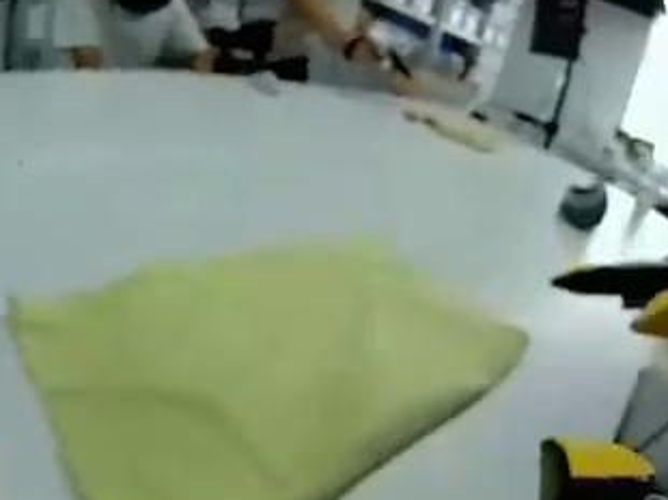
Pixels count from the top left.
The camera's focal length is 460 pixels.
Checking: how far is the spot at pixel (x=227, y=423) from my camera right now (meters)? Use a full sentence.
In this image, the depth of the spot at pixel (x=227, y=423) is roughly 0.240 m.
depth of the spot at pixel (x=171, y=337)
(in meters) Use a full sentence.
The distance from the camera to the spot at pixel (x=171, y=337) is 0.286 m.
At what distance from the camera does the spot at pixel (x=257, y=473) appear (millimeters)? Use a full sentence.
The camera sees the spot at pixel (x=257, y=473) at a depth of 216 mm.
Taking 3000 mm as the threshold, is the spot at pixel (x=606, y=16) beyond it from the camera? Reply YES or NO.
YES
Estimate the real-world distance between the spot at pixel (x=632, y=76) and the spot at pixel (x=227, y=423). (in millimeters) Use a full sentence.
distance from the spot at pixel (x=632, y=76) to the spot at pixel (x=227, y=423) is roughly 5887 mm
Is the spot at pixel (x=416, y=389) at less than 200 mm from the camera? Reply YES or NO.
NO
